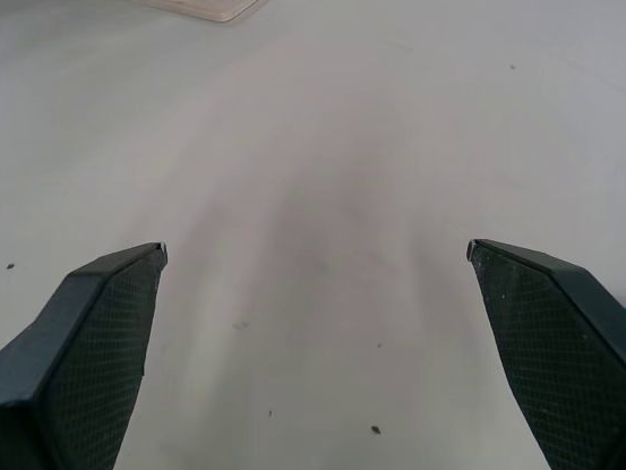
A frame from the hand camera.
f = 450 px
Please compute the straight-line distance between point <309, 211> and point <193, 349>. (in m) Reply in plain English.
Answer: distance from point <309, 211> to point <193, 349> is roughly 0.067 meters
i need the depth for point <309, 211>
(in m) Reply in plain English.
Answer: Point <309, 211> has a depth from the camera of 0.168 meters.
Is point <230, 449> or point <375, 197> the nearer one? Reply in plain English.
Answer: Checking point <230, 449> against point <375, 197>, the one with less depth is point <230, 449>.
How far away does point <215, 288> sit from the point where this was shot? (in m) Reply in plain English.
Answer: From where the picture was taken, point <215, 288> is about 0.142 meters away.
From this vantage point, how far off is point <326, 301>? (in m) Reply in plain English.
Answer: Relative to the camera, point <326, 301> sits at a depth of 0.142 meters.
Next, the distance between point <326, 301> and point <215, 288>. (in m) Reply in plain English.
Answer: Point <326, 301> and point <215, 288> sit about 0.035 meters from each other.
Estimate how far point <230, 449> lies from point <375, 197> in the physical scene. (in m) Reply in plain English.
Answer: Between point <375, 197> and point <230, 449>, the distance is 0.105 meters.
i need the depth for point <193, 349>
(in m) Reply in plain English.
Answer: The depth of point <193, 349> is 0.127 meters.
